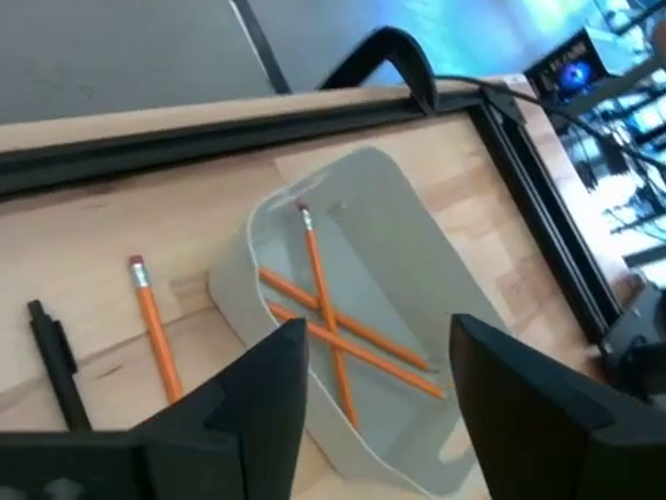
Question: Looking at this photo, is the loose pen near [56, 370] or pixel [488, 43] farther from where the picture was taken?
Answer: Pixel [488, 43]

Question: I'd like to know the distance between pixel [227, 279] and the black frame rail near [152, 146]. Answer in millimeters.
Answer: 100 mm

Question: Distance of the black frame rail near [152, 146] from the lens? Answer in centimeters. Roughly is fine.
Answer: 30 cm

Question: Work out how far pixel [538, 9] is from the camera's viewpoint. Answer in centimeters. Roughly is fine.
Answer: 318 cm

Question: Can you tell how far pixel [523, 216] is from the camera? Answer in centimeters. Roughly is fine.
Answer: 55 cm

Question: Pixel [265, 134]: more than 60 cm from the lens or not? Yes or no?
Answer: No

